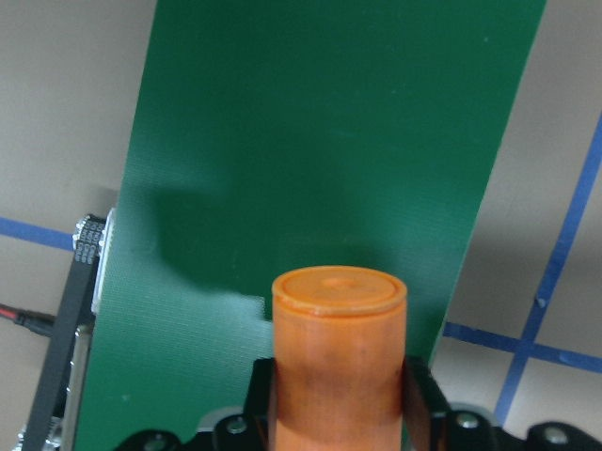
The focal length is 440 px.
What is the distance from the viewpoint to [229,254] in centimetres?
18.6

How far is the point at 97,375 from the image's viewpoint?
193 millimetres

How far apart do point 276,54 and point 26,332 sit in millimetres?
225

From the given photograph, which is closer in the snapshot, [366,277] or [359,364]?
[359,364]

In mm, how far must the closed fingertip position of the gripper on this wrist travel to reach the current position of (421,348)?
52

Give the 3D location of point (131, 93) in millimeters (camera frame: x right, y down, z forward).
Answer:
(-96, -74, 242)

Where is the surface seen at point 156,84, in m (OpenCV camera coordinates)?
(-0.058, -0.057, 0.173)

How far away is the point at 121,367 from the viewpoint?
0.193 meters

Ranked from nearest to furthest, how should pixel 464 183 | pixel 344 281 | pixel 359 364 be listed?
pixel 359 364 → pixel 344 281 → pixel 464 183

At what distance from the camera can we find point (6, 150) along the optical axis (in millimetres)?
245

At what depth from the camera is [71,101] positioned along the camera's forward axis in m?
0.241

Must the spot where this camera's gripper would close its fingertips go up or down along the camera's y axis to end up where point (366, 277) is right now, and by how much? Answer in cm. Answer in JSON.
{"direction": "up", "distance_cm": 3.8}

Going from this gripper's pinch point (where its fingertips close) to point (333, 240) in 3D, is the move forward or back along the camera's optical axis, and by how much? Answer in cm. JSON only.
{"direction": "forward", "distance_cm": 2.5}

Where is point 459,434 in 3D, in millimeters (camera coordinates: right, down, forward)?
(37, 49, 103)

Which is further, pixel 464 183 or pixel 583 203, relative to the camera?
pixel 583 203

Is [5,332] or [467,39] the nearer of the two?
[467,39]

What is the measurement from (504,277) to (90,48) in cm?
27.4

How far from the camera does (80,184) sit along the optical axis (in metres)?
0.250

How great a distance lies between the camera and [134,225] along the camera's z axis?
0.182 metres

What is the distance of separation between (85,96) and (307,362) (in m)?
0.196

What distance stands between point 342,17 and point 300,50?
0.021 meters

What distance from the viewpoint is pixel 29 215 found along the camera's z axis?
0.252m

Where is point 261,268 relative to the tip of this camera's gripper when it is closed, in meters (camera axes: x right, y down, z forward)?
(-0.031, -0.040, 0.027)

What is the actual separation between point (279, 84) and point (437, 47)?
0.065 metres

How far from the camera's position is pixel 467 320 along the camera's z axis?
10.78 inches

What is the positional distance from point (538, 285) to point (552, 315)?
0.075 feet

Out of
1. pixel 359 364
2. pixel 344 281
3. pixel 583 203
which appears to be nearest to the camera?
pixel 359 364
